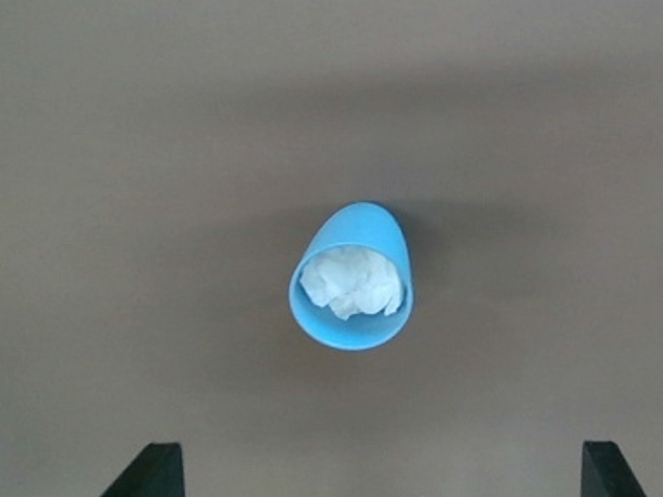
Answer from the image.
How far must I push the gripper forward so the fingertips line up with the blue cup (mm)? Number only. 299
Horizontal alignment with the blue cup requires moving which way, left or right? left
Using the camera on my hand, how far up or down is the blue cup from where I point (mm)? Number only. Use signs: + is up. +21
